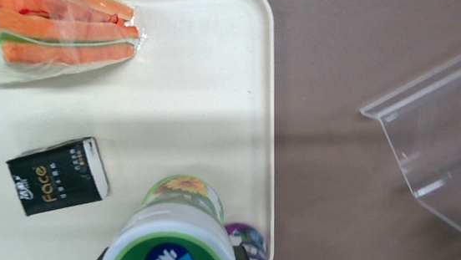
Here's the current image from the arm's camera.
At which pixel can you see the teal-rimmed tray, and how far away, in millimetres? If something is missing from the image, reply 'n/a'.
n/a
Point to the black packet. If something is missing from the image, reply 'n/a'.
column 58, row 176
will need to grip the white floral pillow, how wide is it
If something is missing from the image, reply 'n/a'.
n/a
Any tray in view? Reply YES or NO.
YES.
